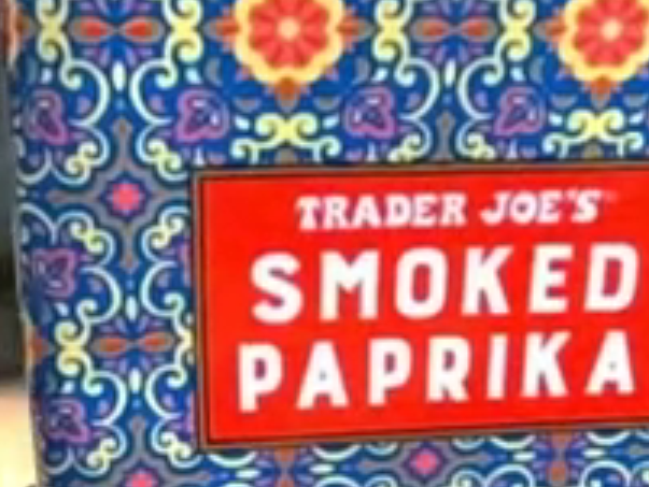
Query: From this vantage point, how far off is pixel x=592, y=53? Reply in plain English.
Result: I'd say 7.6 cm.
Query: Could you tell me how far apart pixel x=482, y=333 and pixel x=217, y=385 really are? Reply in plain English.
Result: Straight line: 2.0 cm.
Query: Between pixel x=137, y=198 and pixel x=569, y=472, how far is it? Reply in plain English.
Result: About 4.1 cm apart.
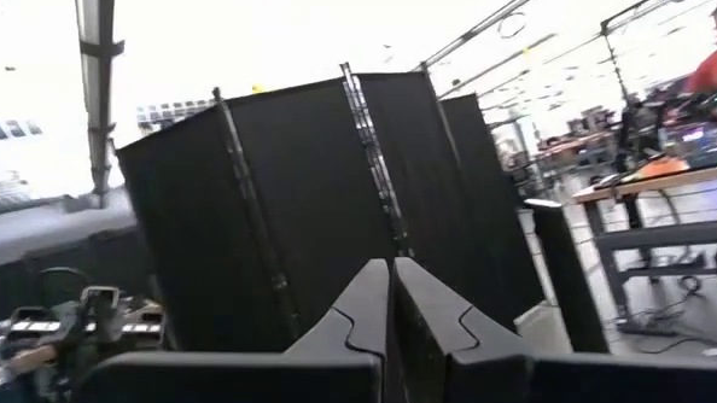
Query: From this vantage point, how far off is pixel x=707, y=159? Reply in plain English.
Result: I'd say 208.1 cm.
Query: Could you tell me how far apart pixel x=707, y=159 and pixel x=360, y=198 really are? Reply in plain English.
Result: Straight line: 190.5 cm.
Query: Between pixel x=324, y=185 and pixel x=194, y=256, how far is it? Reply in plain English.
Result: About 56.2 cm apart.
